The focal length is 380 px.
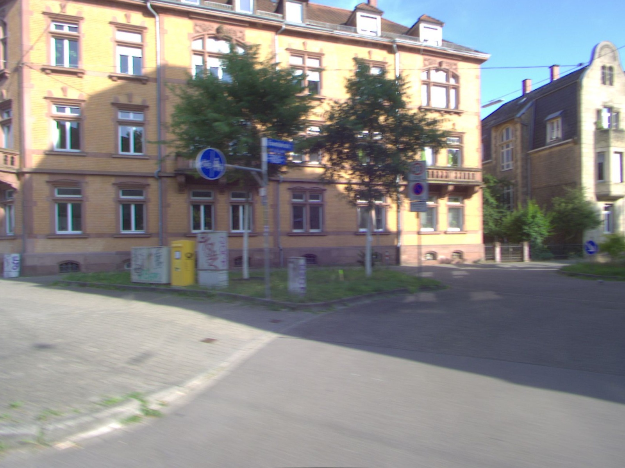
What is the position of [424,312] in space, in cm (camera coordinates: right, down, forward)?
(238, 160, 803)

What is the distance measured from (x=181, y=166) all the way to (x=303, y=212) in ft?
32.6

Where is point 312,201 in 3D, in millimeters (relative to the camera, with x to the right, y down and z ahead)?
(3, -1746, 21728)

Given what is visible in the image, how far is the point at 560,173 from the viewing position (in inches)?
1153

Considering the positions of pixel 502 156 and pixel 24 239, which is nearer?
pixel 24 239

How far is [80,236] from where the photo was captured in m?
18.1

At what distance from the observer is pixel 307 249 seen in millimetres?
21329

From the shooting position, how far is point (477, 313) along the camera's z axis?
26.3 ft

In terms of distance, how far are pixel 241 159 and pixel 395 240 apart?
572 inches

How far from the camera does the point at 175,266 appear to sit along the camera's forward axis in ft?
34.9

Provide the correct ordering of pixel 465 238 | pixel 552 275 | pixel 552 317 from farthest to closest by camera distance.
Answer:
1. pixel 465 238
2. pixel 552 275
3. pixel 552 317

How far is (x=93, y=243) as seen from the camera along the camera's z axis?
60.3 feet

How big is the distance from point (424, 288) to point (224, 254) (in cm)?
577

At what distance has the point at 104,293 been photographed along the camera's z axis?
1038 centimetres

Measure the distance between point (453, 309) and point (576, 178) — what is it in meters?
26.0

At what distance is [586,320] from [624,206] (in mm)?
28076

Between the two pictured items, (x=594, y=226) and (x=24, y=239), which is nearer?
(x=24, y=239)

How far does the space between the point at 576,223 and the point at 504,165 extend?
936 cm

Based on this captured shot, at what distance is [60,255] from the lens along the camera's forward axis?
17911 mm

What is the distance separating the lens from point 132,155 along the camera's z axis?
18832mm

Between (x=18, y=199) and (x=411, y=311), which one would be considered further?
(x=18, y=199)

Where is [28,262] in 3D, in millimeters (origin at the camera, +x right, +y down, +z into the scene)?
(-12779, 1232, 17530)

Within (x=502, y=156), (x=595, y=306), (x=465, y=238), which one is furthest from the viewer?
(x=502, y=156)
